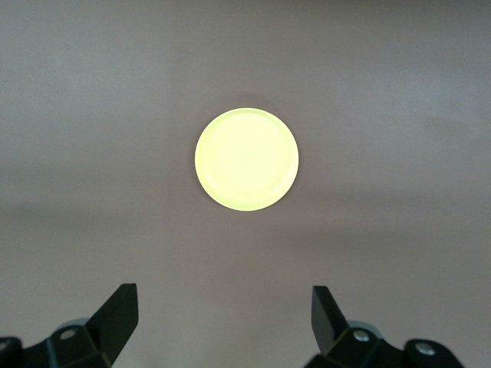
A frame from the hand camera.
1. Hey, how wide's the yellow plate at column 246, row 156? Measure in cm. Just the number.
18.6
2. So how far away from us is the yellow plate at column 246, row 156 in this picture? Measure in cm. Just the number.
54.3
